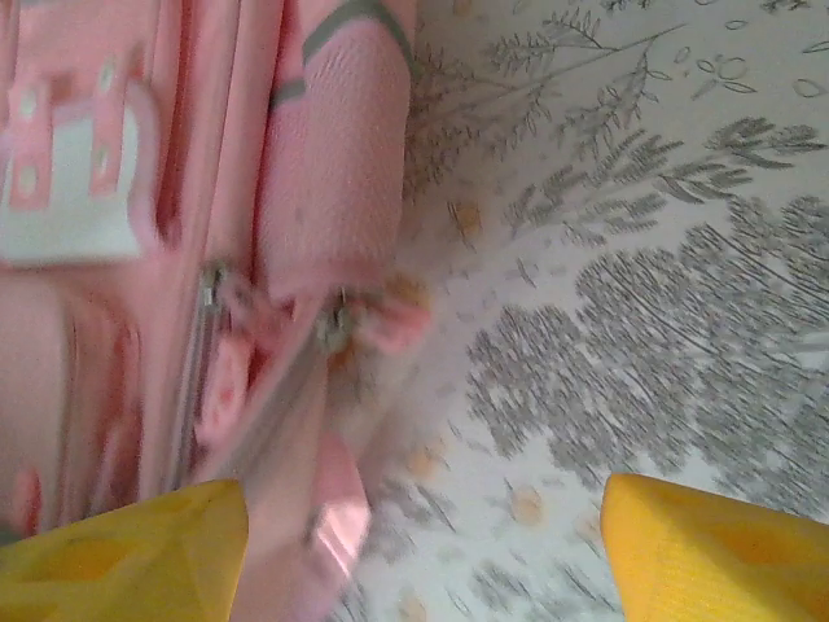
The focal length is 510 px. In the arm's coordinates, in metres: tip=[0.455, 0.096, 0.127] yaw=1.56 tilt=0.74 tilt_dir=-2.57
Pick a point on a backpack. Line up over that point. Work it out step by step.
Backpack: pixel (337, 169)
Spot straight below the gripper: (555, 444)
Error right in the image ≈ -0.041 m
Error up in the image ≈ 0.087 m
Image right, in the arm's axes = (cos(yaw), sin(yaw)) = (cos(1.56), sin(1.56)) = (0.011, 1.000)
Image up, in the arm's axes = (-sin(yaw), cos(yaw)) = (-1.000, 0.011)
Move = error right * image right + error up * image up = -0.041 * (0.011, 1.000) + 0.087 * (-1.000, 0.011) = (-0.087, -0.040) m
Target = tip + move = (0.455, 0.096) + (-0.087, -0.040) = (0.368, 0.056) m
Distance to move = sqrt((-0.087)^2 + (-0.040)^2) = 0.096 m
Lined up to begin with (within 0.02 m)? 0.096 >= 0.02, so no
